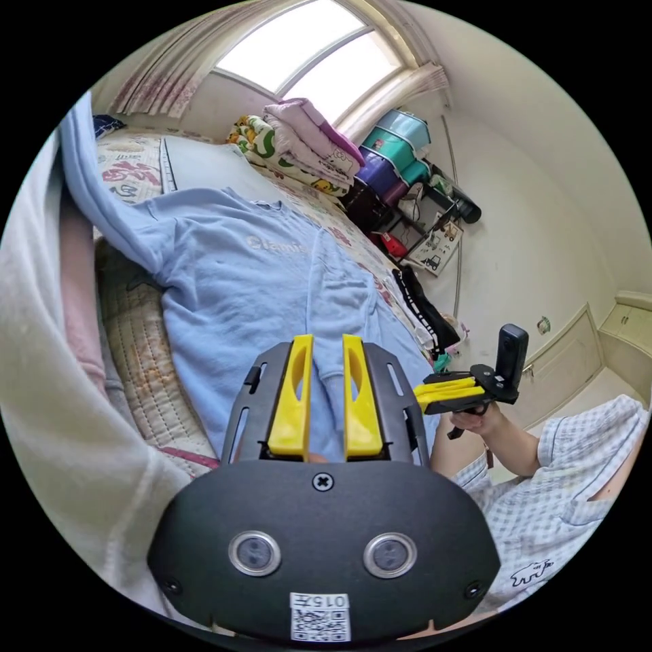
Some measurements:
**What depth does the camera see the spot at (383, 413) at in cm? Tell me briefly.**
Close to 7.2 cm.

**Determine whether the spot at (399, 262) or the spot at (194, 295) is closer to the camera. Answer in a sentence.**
The spot at (194, 295) is nearer the lens.

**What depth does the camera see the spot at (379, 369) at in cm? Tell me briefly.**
9.3 cm or so.

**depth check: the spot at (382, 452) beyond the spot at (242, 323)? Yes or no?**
No.

